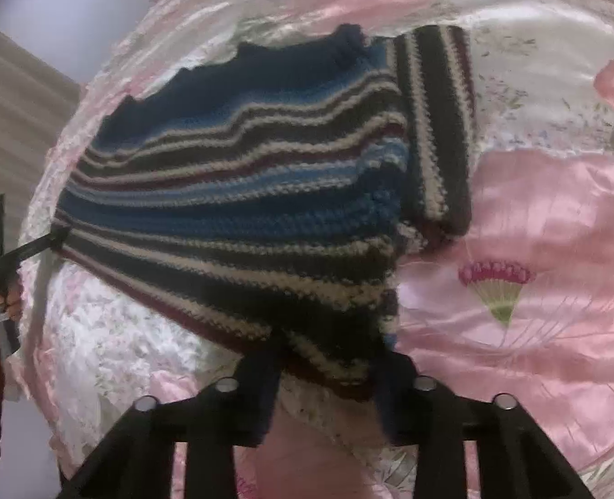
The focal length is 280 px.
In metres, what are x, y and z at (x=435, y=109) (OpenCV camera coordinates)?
(0.069, -0.078, 0.129)

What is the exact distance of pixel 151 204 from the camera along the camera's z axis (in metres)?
0.22

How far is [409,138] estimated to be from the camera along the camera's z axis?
0.429 ft

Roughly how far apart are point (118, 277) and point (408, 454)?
273 millimetres

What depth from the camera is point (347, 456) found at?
0.351 feet

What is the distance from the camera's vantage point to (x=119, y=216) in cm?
24.2

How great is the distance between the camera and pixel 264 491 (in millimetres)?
116

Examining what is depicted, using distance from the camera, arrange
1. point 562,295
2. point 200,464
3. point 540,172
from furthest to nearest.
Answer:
1. point 540,172
2. point 562,295
3. point 200,464

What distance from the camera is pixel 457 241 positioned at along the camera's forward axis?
0.12m

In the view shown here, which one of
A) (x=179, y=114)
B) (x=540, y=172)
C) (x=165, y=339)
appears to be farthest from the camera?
(x=179, y=114)

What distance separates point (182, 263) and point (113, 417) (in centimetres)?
18.2

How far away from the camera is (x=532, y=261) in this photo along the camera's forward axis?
97mm

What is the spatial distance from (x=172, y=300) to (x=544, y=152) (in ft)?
0.85

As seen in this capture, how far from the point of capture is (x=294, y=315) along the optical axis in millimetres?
128

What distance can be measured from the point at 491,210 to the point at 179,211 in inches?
8.14

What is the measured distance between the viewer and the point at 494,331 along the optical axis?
9.7 cm

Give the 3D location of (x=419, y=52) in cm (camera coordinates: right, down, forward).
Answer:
(7.4, -13.7, 14.5)

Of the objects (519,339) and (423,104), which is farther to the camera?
(423,104)

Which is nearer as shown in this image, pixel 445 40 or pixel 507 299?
pixel 507 299

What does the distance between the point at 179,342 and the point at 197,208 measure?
9.9 centimetres

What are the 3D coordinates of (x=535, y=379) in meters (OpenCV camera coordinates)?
(0.097, 0.055, 0.079)

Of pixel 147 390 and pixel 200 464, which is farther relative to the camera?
pixel 147 390

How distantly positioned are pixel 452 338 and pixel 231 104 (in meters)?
0.23
